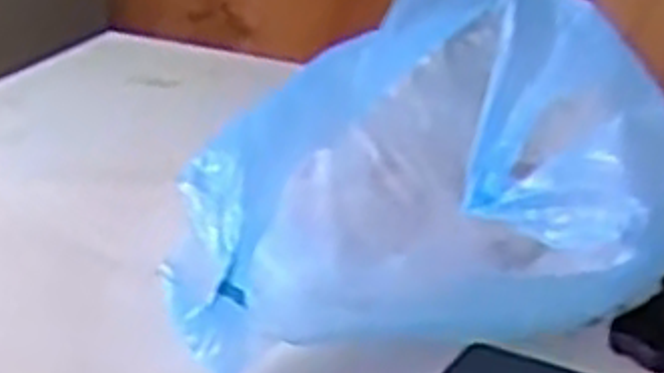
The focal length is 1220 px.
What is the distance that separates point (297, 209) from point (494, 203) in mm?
152

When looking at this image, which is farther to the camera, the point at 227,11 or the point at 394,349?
the point at 227,11

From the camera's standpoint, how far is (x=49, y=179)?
40.72 inches

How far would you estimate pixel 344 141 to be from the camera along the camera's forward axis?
0.863 metres

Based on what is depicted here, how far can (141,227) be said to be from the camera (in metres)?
0.938

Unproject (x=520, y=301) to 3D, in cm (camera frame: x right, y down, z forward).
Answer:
(11.6, 7.2, 76.2)

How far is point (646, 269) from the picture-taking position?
770 mm

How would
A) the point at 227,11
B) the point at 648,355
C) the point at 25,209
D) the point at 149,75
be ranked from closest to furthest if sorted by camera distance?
the point at 648,355, the point at 25,209, the point at 149,75, the point at 227,11

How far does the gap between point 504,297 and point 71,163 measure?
45.3cm

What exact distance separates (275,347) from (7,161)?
0.406 m

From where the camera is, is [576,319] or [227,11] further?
[227,11]

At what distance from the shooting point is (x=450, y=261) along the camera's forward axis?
82.3cm

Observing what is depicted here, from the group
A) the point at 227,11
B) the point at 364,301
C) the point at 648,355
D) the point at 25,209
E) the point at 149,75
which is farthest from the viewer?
the point at 227,11

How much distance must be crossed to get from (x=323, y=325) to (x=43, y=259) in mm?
289

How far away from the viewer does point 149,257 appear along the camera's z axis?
0.936 meters

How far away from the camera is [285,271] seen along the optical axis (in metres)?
0.803

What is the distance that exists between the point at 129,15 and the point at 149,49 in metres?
1.012

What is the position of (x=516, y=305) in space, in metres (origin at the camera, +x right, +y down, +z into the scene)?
(0.115, 0.075, 0.767)

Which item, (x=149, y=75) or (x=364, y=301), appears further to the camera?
(x=149, y=75)

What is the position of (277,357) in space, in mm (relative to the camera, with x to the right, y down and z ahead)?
(-34, 107, 753)

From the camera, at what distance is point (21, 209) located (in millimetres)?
999

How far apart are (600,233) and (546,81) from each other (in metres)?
0.111

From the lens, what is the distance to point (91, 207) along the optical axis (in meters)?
0.980
